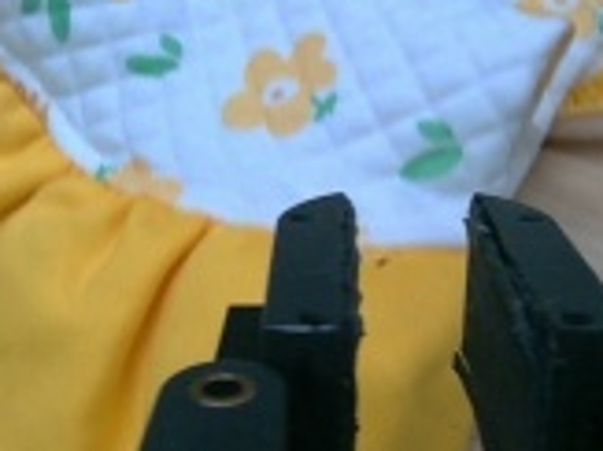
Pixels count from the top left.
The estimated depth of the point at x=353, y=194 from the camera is 17.2 centimetres.
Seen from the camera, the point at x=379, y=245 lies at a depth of 16.5 centimetres.
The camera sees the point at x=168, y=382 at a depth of 7.2 centimetres.
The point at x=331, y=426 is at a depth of 7.4 centimetres.
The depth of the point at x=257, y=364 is 7.4 centimetres.
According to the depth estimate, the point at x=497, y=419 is 8.7 centimetres from the camera.
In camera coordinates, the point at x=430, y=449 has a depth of 13.7 centimetres.
